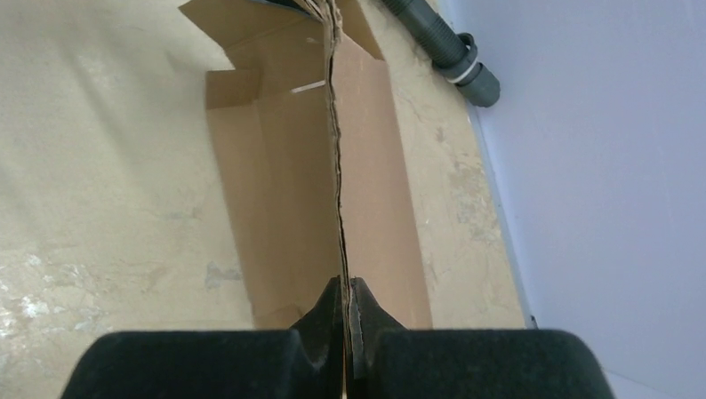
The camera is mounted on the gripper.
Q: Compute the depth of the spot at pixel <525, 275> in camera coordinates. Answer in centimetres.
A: The spot at pixel <525, 275> sits 71.3 centimetres from the camera.
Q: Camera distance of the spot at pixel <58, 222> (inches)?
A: The z-distance from the camera to the spot at pixel <58, 222> is 14.9 inches.
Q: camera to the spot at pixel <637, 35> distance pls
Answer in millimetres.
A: From the lens, the spot at pixel <637, 35> is about 443 millimetres away.
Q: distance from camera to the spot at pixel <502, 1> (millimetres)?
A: The spot at pixel <502, 1> appears at a camera distance of 556 millimetres.
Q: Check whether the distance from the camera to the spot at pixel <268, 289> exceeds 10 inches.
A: yes
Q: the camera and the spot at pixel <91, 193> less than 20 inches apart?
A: yes
